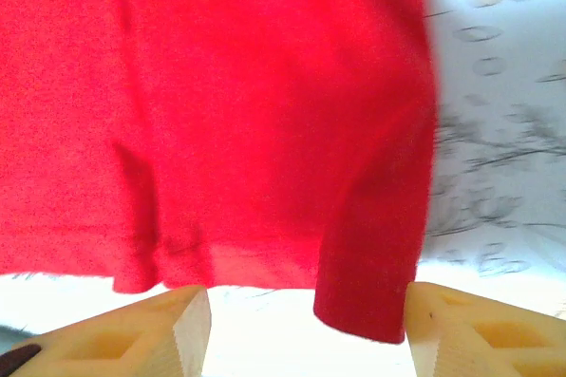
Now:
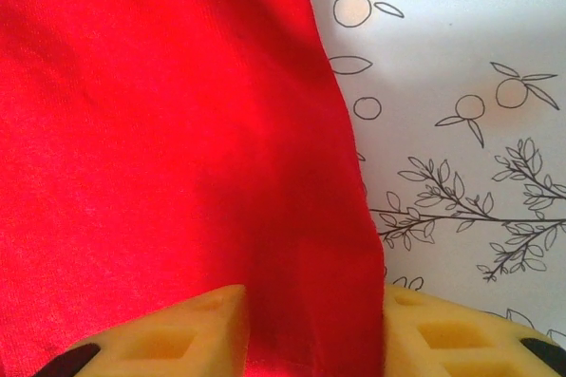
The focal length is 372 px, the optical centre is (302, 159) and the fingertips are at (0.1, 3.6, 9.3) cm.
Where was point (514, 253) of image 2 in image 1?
out of view
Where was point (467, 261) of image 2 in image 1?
[557, 186]
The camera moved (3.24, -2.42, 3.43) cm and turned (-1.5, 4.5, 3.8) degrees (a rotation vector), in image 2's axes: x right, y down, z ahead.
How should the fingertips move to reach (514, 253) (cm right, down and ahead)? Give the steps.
In image 1: out of view, so can't triangulate
Estimated depth ≈ 8.7 cm
Right of the camera = (x - centre x) × depth / focal length = (514 - 302) × 8.7 / 372 = 5.0 cm
Down from the camera = (y - centre y) × depth / focal length = (253 - 159) × 8.7 / 372 = 2.2 cm
From the fingertips = (right, down, depth) - fingertips = (5.0, 2.2, 8.7) - (0.1, 3.6, 9.3) = (4.9, -1.4, -0.6) cm
Would closing now pinch that exact spot? maybe
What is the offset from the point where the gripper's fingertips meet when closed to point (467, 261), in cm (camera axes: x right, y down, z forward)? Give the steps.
In image 1: (557, 186)
Lens distortion: small
Without the rotation = (557, 186) rotated by (1.5, -4.5, -3.8) degrees = (517, 160)
Parallax in y = 160 - 261 = -101 px
Pixels from centre = 160 - 159 = 1 px
Depth = (focal length × move down - pixels from centre × move ahead) / parallax = (372 × (-2.42) - 1 × 3.43) / (-101) = (-900.24 - 3.43) / (-101) = -903.67 / (-101) = 8.9 cm
Right of the camera = (x - centre x) × depth / focal length = (467 - 302) × 8.9 / 372 = 3.9 cm
Down from the camera = (y - centre y) × depth / focal length = (261 - 159) × 8.9 / 372 = 2.4 cm
From the fingertips = (right, down, depth) - fingertips = (3.9, 2.4, 8.9) - (0.1, 3.6, 9.3) = (3.8, -1.2, -0.4) cm
Would closing now pinch that exact spot? maybe
